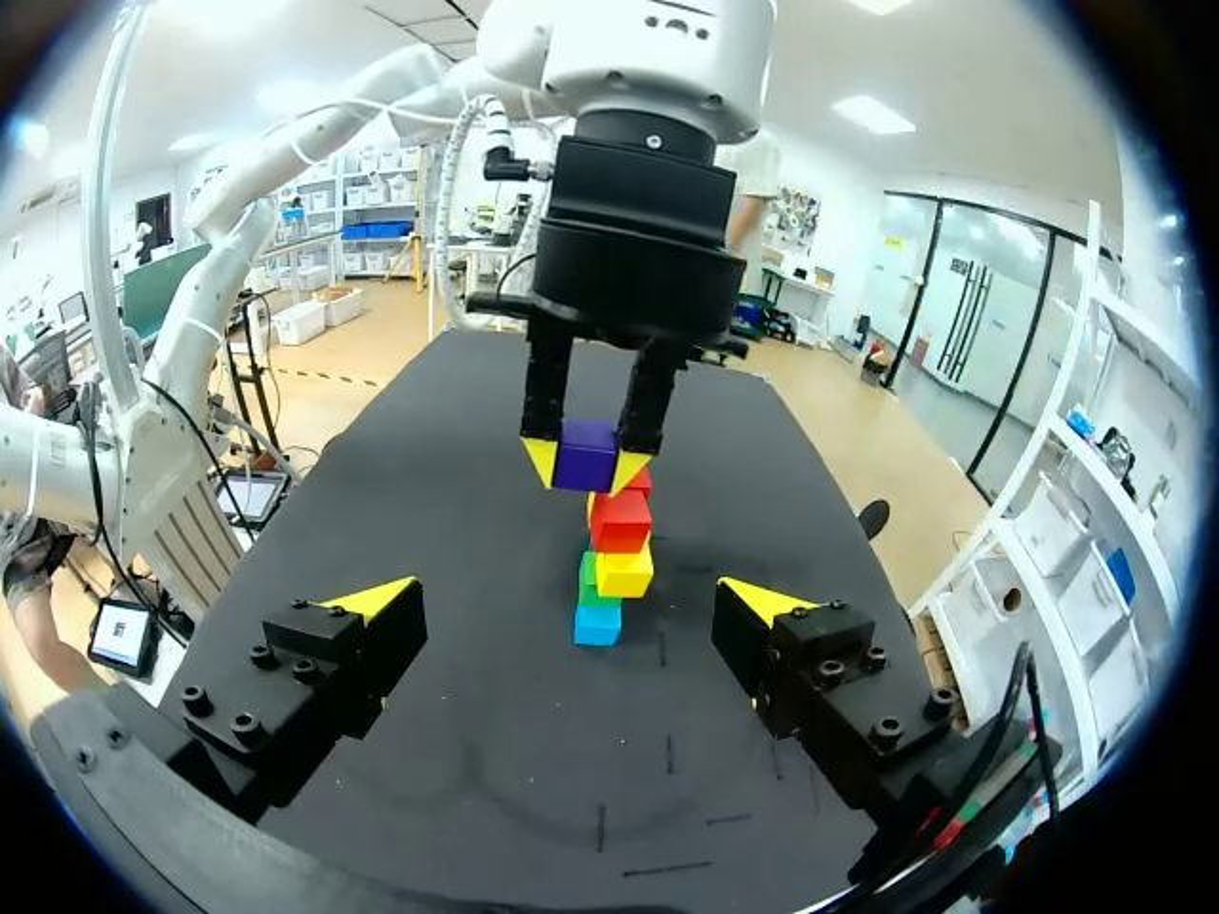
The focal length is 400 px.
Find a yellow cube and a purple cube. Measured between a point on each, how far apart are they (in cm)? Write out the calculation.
Yellow cube: at (623, 576), depth ~ 24.1 cm
Purple cube: at (591, 442), depth ~ 21.9 cm
Offset in the image plane ~ 8.5 cm
Depth offset = 24.1 - 21.9 = 2.2 cm
Total distance = sqrt(offset in the image plane**2 + depth offset**2) = sqrt(8.5**2 + 2.2**2) = 8.8 cm
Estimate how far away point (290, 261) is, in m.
2.799
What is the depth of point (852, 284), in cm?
399.9
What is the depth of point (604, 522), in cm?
23.2
